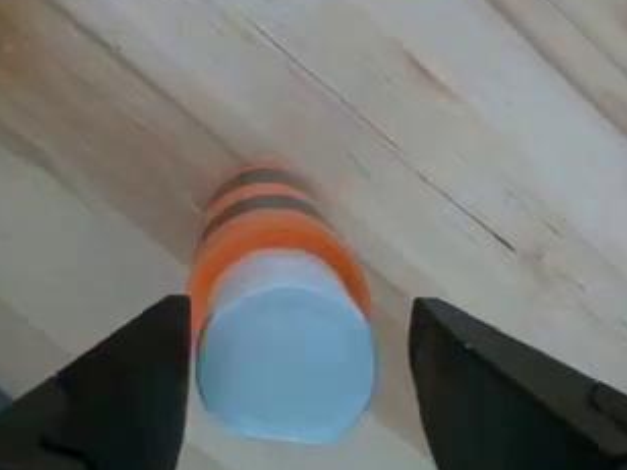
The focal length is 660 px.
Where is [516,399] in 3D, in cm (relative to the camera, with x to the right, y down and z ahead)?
(2.2, 1.8, 7.5)

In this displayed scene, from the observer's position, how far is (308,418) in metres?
0.099

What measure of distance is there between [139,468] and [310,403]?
1.26 inches

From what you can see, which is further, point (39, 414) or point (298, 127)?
point (298, 127)

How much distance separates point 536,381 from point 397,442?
0.148m

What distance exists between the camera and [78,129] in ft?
0.593

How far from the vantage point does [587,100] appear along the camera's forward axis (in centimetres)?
19.6

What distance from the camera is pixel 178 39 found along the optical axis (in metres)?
0.178

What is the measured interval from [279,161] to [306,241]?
0.074 meters

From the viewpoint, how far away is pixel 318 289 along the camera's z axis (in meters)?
0.098

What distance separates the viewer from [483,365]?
0.267 feet

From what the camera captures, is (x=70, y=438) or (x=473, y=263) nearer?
(x=70, y=438)

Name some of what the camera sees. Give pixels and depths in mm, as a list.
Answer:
- orange-banded paint bottle (281, 320): 97 mm
- worktop (566, 84): 195 mm

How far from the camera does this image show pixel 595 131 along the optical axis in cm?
19.9

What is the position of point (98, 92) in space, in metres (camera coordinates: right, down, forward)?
(-0.060, -0.040, 0.179)

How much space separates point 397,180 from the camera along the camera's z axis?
0.642 ft

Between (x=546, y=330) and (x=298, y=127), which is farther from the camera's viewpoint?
(x=546, y=330)

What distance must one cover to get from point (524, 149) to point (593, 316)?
5.8 cm
